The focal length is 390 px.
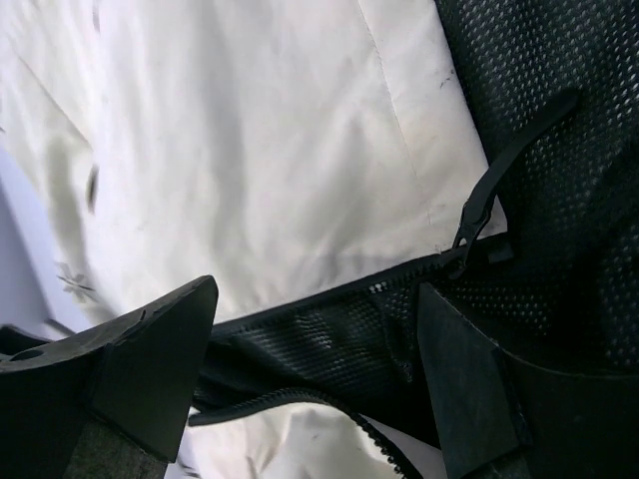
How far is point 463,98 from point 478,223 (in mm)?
41

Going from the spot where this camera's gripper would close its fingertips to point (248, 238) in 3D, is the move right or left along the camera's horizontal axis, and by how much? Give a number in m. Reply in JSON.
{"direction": "left", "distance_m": 0.033}

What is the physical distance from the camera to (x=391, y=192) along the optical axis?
147 mm

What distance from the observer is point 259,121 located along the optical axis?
0.175 meters

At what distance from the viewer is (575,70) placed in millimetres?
105

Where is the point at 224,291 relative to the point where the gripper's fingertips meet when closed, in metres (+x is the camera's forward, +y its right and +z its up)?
(0.051, -0.048, -0.009)

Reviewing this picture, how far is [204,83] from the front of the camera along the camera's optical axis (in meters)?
0.184

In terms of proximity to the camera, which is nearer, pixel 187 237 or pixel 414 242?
pixel 414 242

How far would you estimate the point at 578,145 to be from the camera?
10.7 centimetres

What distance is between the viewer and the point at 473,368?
8.6 cm

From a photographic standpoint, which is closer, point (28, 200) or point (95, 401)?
point (95, 401)

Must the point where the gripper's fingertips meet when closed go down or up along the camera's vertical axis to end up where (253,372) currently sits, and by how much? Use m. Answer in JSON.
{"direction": "down", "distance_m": 0.047}

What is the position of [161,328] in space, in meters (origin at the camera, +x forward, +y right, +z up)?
(0.101, -0.043, -0.024)

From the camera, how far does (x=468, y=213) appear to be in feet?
0.409

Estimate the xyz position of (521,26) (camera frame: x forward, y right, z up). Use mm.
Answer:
(111, 55, 60)

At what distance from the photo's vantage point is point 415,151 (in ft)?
0.458

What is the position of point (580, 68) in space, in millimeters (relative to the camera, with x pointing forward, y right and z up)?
(104, 68, 46)

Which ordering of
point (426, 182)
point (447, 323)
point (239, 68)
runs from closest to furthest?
point (447, 323), point (426, 182), point (239, 68)

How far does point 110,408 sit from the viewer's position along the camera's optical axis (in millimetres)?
78

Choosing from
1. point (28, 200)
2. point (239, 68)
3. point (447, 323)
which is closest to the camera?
point (447, 323)

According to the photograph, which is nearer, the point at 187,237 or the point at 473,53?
the point at 473,53

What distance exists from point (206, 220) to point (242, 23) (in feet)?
0.304

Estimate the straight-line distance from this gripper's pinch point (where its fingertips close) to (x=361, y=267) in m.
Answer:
0.021

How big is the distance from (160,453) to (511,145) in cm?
12.9

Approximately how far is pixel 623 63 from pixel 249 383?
18.7 cm

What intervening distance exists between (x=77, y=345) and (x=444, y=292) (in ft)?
0.330
